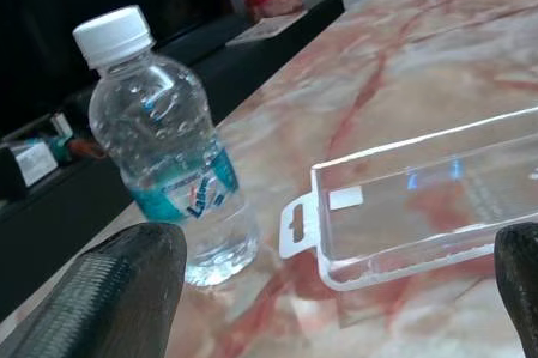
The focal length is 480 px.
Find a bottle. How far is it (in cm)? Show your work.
Location: (149, 108)
Endpoints: (90, 20), (246, 264)
Size in the image = sqrt((246 - 90)^2 + (264 - 20)^2) = 290 px
Actual size ≈ 13.1 cm
Distance = focal length * actual size / size in the image = 480 * 13.1 / 290 = 21.7 cm
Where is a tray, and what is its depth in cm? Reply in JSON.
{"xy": [393, 211], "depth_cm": 24.3}
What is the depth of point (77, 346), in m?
0.058
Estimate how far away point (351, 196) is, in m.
0.266
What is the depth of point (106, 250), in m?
0.074
